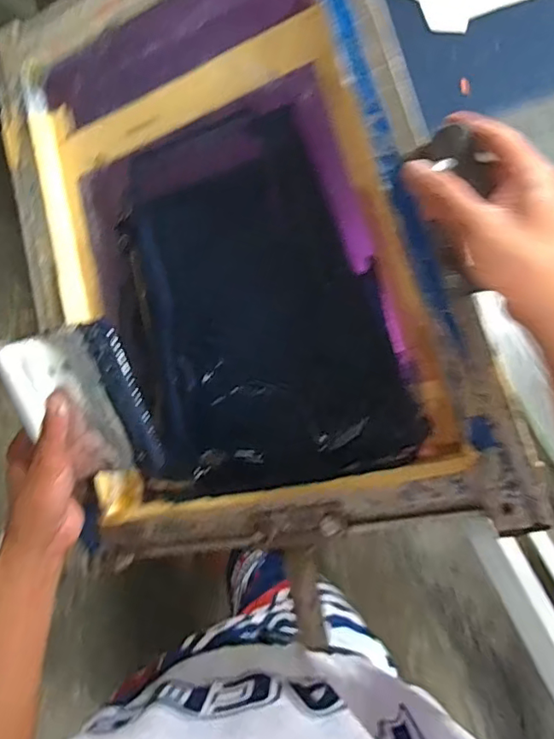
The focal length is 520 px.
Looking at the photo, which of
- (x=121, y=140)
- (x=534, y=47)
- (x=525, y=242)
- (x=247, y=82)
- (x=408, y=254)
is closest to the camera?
(x=525, y=242)

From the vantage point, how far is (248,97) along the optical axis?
41.1 centimetres

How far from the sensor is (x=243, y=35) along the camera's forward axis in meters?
0.418

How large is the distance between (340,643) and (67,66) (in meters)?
0.645

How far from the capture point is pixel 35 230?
0.488 meters

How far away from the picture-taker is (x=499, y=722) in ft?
3.905

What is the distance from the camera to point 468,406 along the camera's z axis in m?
0.365

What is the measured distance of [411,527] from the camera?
127.2 centimetres

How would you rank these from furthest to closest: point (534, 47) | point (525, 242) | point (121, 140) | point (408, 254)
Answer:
point (534, 47)
point (121, 140)
point (408, 254)
point (525, 242)

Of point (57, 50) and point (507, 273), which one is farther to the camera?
point (57, 50)

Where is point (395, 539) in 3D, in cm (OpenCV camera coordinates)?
(25.9, 35.0, 125.7)

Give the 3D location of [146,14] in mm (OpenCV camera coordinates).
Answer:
(-127, -346, 435)

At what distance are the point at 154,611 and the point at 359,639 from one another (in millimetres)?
760

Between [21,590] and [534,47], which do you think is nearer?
[21,590]

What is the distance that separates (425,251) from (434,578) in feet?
3.521

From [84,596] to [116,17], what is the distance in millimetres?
1174

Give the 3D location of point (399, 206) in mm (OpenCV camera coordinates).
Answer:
(89, -122, 360)

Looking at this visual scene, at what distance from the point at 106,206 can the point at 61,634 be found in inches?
41.36

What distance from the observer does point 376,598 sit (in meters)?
1.239

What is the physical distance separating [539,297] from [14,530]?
16.06 inches

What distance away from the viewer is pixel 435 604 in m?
1.259

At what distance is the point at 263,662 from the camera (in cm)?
47.1

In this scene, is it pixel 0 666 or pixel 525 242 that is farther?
pixel 0 666
